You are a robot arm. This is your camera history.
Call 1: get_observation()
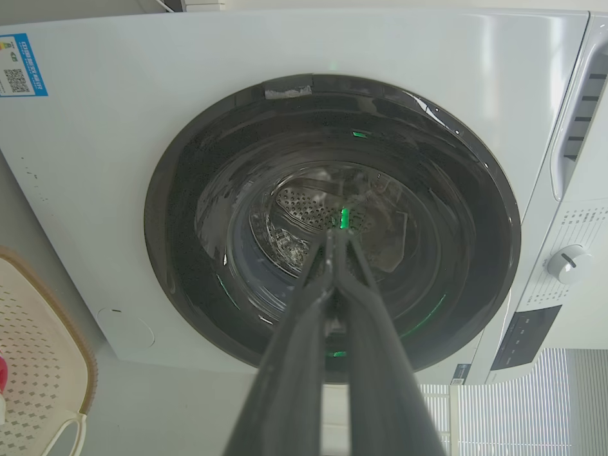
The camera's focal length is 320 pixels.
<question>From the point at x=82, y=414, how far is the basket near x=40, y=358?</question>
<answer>Approximately 0.099 m.</answer>
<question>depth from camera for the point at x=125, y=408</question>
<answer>Approximately 0.740 m.</answer>
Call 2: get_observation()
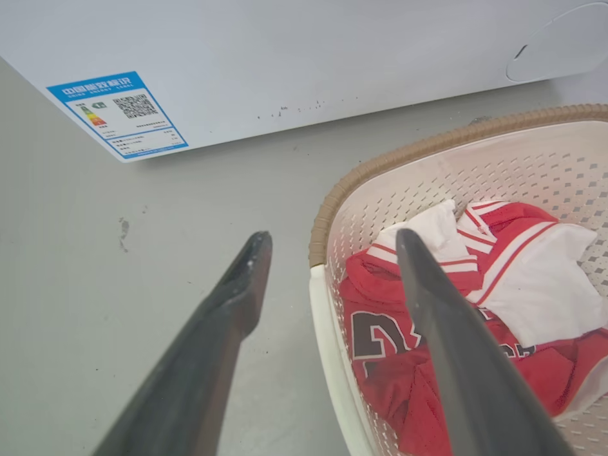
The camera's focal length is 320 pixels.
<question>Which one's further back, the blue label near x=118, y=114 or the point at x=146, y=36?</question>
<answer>The blue label near x=118, y=114.</answer>
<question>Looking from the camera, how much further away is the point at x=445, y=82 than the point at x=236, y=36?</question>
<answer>Approximately 0.094 m.</answer>
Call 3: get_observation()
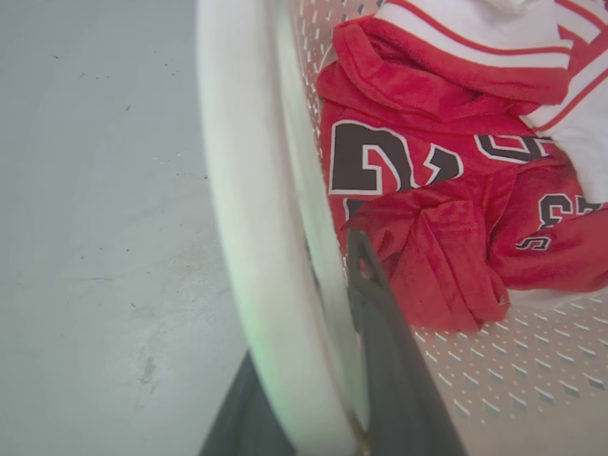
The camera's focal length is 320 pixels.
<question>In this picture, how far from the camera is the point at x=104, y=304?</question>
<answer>Approximately 0.240 m.</answer>
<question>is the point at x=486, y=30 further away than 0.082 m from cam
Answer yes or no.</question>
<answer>Yes.</answer>
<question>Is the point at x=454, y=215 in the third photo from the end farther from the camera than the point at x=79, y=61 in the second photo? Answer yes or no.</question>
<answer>Yes.</answer>
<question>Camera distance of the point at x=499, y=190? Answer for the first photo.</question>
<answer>Approximately 0.335 m.</answer>
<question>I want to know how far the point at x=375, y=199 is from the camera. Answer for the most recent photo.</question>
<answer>Approximately 0.180 m.</answer>
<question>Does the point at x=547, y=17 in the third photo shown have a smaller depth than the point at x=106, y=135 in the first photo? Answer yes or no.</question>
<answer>Yes.</answer>
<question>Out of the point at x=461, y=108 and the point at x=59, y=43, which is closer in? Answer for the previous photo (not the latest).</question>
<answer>The point at x=59, y=43.</answer>
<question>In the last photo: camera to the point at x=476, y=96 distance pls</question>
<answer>Approximately 0.170 m.</answer>
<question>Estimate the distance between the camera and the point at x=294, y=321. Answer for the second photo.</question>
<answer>Approximately 0.333 m.</answer>
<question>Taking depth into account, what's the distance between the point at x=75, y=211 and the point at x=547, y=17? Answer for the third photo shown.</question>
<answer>Approximately 0.313 m.</answer>
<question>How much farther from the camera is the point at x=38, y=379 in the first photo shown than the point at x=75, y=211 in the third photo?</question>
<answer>0.240 m.</answer>
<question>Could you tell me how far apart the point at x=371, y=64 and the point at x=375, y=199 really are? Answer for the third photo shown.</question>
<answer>Approximately 0.073 m.</answer>
